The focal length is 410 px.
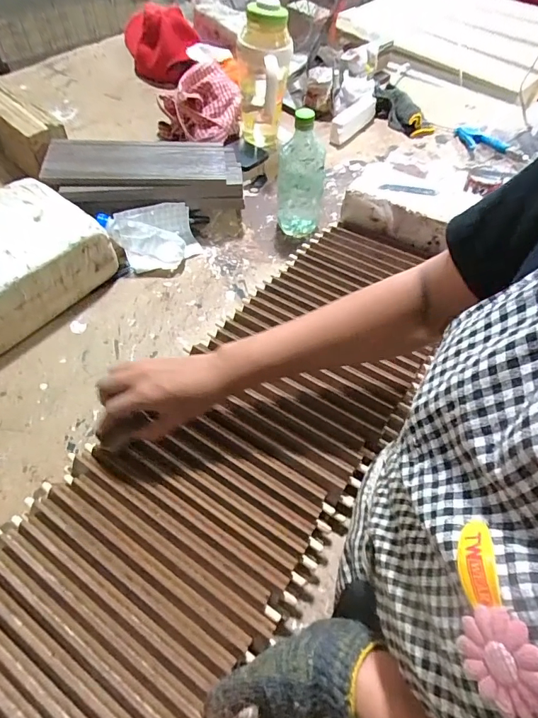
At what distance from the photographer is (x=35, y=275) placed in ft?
1.878

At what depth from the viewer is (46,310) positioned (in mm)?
615

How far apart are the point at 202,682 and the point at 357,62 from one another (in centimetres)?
133.9

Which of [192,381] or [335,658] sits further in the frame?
[192,381]

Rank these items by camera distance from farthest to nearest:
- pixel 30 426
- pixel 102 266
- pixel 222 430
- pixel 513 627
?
pixel 102 266 → pixel 30 426 → pixel 222 430 → pixel 513 627

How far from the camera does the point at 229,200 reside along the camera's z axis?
2.461ft

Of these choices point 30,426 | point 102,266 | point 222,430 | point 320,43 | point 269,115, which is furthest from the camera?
point 320,43

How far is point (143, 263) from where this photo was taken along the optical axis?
0.717 metres

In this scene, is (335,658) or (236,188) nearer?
(335,658)

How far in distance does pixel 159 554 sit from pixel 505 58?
214.8 centimetres

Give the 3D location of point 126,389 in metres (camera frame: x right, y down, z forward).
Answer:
(-0.149, 0.031, 0.426)

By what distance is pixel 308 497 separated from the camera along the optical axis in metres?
0.437

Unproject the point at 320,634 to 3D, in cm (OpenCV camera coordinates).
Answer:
(4.2, 22.4, 33.1)

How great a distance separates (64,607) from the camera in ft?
1.241

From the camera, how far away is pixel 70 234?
0.611 metres

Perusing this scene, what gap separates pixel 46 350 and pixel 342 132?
2.689 ft

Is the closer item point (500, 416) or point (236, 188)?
point (500, 416)

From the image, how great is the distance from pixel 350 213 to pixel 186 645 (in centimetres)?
65.2

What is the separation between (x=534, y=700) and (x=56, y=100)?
53.80 inches

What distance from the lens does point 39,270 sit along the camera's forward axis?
57.5cm

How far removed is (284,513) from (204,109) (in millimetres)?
871

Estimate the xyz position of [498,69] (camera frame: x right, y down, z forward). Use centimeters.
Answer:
(92.6, -116.8, 164.5)

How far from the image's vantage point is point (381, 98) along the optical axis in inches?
41.64
